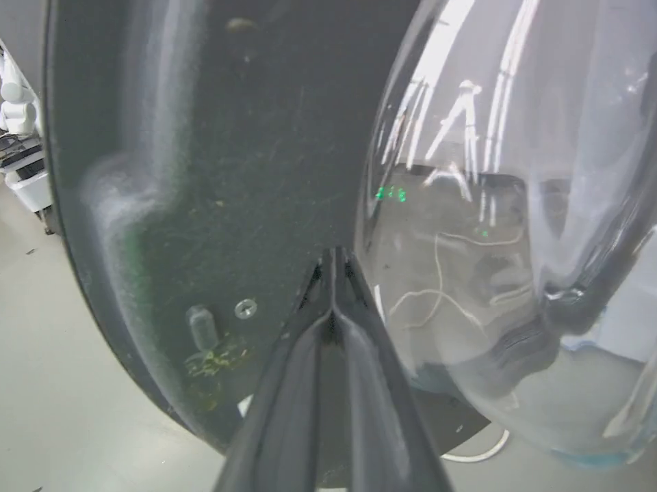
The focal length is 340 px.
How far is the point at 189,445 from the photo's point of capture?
0.659 meters

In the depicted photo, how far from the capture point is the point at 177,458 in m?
0.644

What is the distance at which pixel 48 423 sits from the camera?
77.3cm

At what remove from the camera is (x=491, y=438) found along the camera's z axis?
52.2 cm

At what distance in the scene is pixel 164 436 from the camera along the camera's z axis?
686 mm

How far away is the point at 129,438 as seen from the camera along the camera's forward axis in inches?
27.59

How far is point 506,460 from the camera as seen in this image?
0.489 m

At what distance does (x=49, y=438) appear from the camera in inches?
29.24

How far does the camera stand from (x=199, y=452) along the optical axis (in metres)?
0.643
